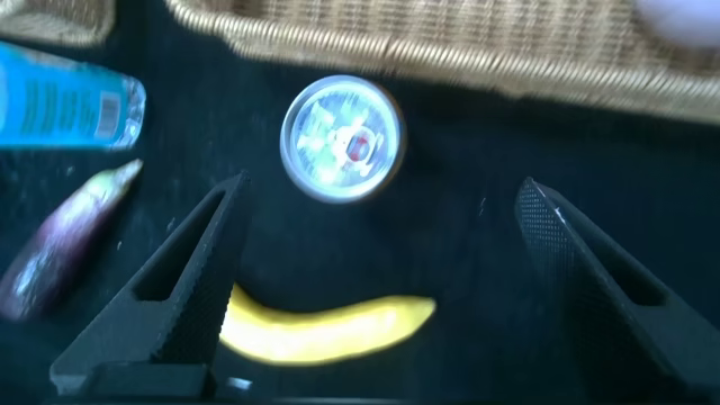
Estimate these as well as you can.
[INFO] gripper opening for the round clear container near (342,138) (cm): 6.2
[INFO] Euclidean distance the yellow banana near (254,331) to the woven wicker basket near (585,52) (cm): 29.8
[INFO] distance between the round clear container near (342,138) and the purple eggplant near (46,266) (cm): 27.4
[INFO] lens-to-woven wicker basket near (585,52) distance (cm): 23.1
